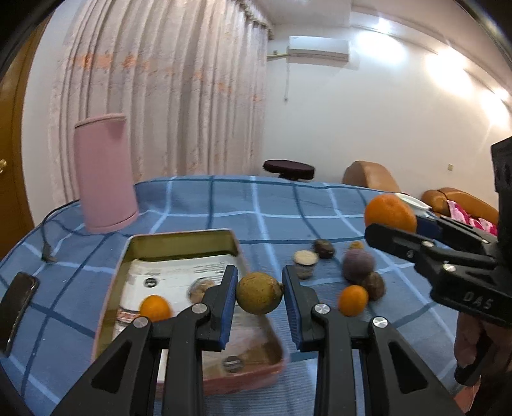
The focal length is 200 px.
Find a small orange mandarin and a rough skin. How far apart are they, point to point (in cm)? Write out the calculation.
Small orange mandarin: at (155, 308), depth ≈ 15.4 cm
Rough skin: at (259, 292), depth ≈ 9.9 cm
Difference in the image plane ≈ 10.7 cm
Depth difference = 15.4 − 9.9 = 5.5 cm
Total distance = √(difference in the image plane² + depth difference²) = √(10.7² + 5.5²) = 12.0 cm
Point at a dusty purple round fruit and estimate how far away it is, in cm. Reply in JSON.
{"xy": [358, 266], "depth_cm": 23.5}
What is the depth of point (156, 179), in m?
0.442
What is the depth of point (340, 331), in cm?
6.1
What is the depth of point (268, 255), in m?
0.300
